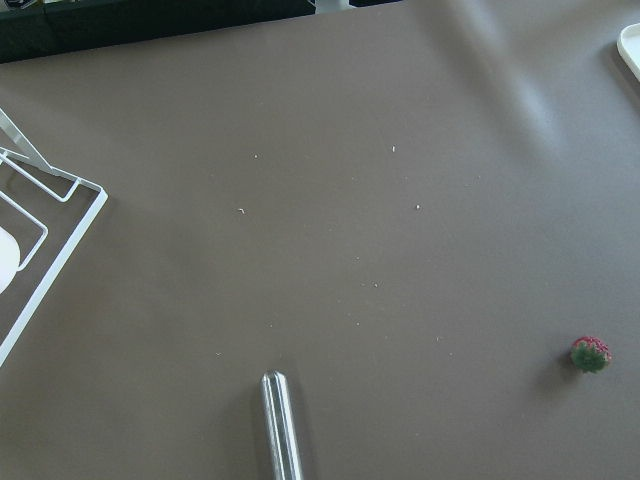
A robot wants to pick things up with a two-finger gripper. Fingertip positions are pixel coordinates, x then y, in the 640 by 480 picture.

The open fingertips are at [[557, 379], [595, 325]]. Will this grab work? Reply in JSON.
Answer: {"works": true}

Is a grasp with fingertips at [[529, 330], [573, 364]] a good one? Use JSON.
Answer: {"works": false, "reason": "finger_hits_object"}

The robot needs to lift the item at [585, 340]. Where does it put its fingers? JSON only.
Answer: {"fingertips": [[570, 328], [594, 385]]}

